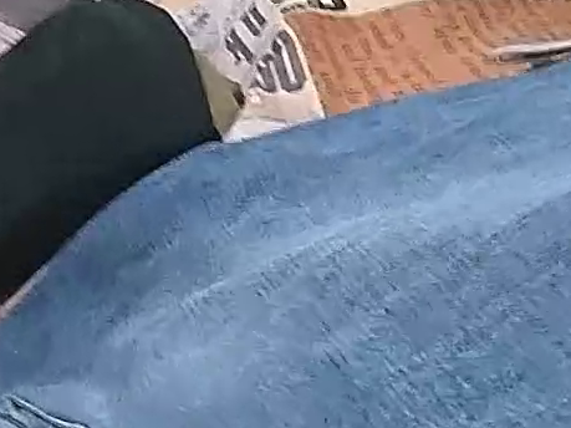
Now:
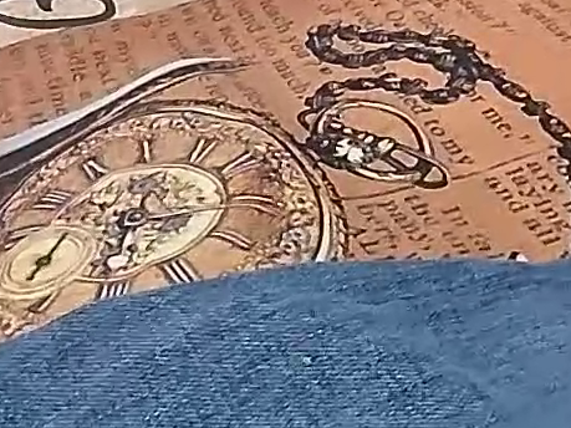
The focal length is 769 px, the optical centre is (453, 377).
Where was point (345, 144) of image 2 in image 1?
out of view
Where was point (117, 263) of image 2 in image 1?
out of view
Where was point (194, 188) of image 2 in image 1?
out of view
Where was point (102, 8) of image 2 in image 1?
out of view
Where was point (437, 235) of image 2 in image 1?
out of view
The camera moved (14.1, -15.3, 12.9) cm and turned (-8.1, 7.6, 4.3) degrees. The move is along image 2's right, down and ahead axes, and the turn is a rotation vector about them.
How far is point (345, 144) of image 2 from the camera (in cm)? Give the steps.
Match in image 1: out of view, so can't triangulate
Depth by eye ≈ 25.6 cm
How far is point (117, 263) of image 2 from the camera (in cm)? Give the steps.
Match in image 1: out of view, so can't triangulate
Depth by eye ≈ 19.6 cm
